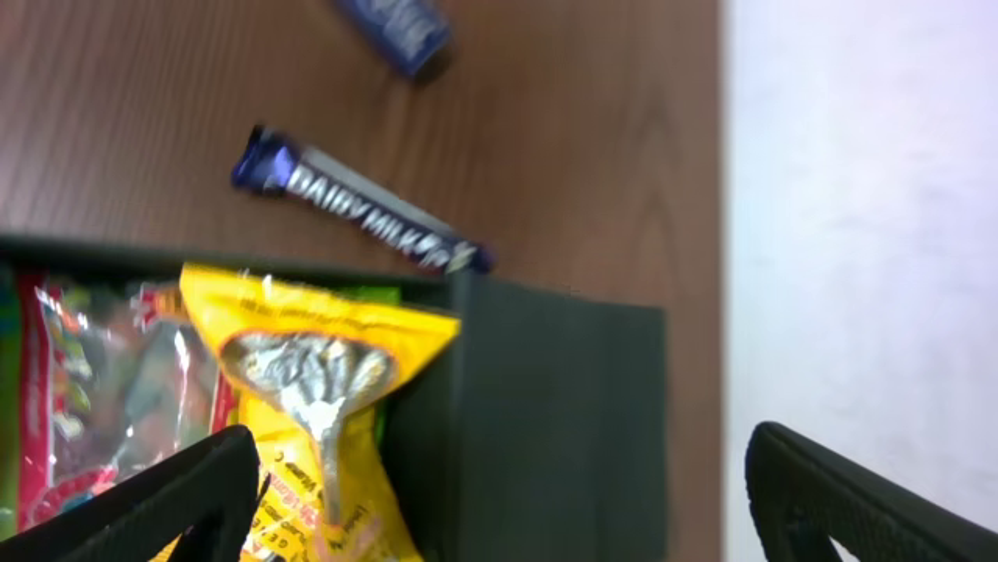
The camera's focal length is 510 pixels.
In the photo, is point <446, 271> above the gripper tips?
yes
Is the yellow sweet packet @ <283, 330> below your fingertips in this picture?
no
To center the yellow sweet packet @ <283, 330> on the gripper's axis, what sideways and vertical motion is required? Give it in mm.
left 88, then down 35
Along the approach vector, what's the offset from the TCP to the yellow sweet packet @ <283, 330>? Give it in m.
0.109
